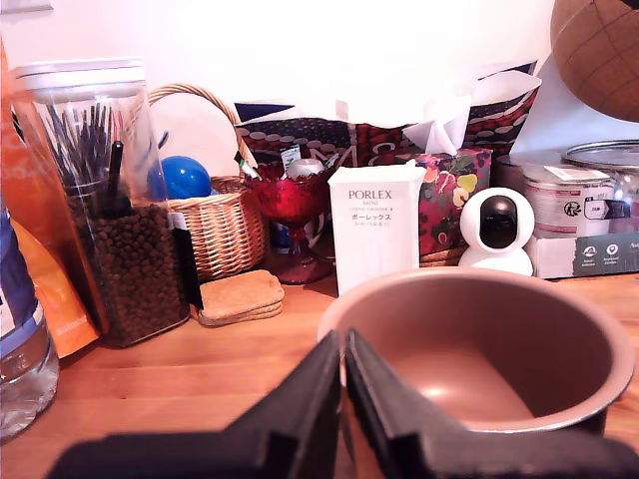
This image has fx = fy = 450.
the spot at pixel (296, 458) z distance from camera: 0.07 m
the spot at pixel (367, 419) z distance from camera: 0.09 m
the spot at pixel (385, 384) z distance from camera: 0.09 m
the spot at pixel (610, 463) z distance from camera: 0.05 m
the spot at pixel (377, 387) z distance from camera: 0.09 m
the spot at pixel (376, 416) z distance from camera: 0.08 m
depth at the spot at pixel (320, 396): 0.09 m
